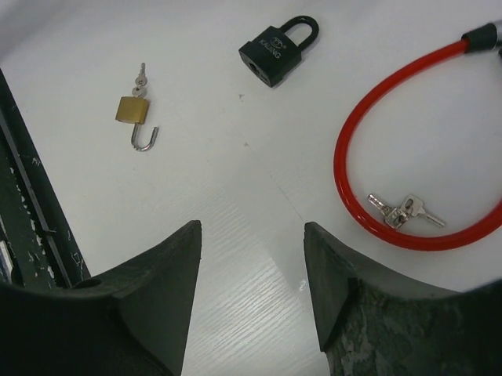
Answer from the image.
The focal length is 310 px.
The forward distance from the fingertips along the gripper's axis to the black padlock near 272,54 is twenty-four centimetres.
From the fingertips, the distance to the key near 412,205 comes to twenty centimetres.
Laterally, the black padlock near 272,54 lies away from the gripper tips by two centimetres right.
